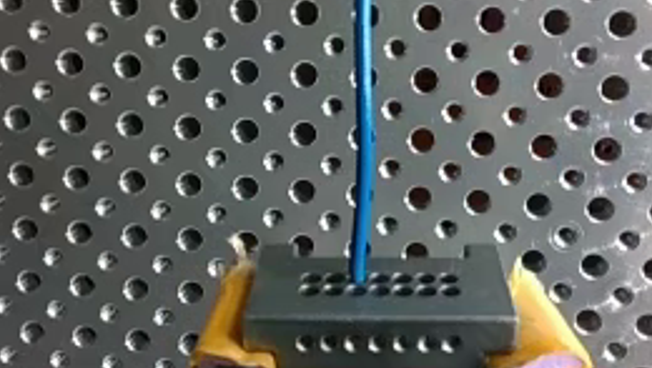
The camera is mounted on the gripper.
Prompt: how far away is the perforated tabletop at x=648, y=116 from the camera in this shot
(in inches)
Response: About 9.5 in.

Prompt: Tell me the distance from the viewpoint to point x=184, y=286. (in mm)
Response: About 276 mm.

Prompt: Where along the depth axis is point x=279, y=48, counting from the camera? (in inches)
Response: About 10.0 in.

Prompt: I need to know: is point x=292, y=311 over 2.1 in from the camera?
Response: Yes.

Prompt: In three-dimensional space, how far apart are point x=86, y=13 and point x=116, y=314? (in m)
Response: About 0.108 m.

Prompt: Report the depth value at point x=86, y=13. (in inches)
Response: About 10.1 in.

